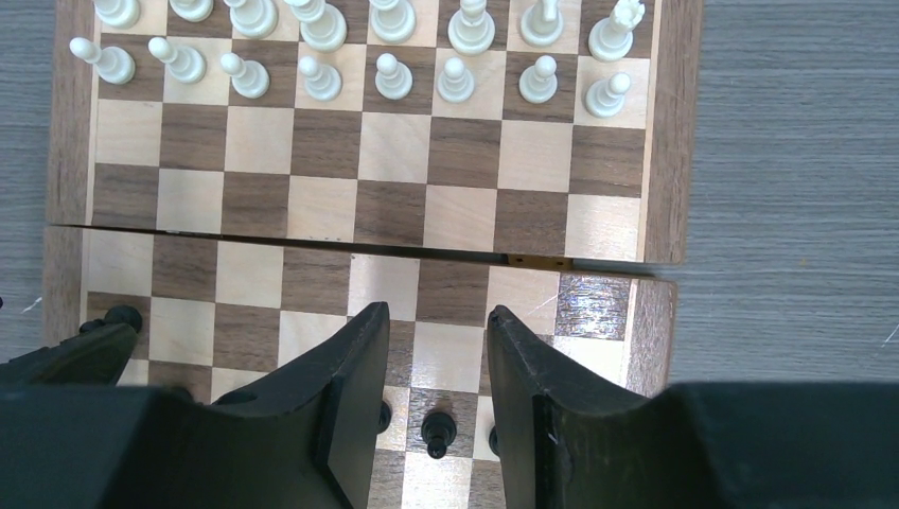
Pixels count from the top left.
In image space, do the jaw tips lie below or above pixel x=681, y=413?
above
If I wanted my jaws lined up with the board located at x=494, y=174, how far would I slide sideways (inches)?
right: 1.0
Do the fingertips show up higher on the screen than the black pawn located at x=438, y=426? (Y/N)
Y
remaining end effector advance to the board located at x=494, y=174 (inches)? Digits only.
2.9
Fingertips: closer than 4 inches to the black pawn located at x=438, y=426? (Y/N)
Y
